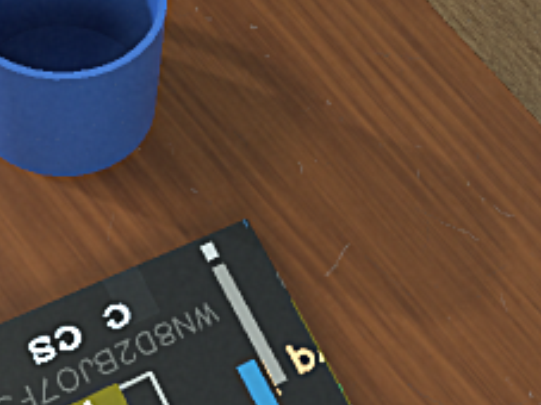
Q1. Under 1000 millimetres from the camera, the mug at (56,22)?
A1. yep

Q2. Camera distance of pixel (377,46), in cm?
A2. Pixel (377,46) sits about 50.2 centimetres away.

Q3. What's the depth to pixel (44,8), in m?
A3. It's 0.458 metres away.

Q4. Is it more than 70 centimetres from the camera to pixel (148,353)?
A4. nope

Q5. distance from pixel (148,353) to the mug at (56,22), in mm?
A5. I'd say 167 millimetres.

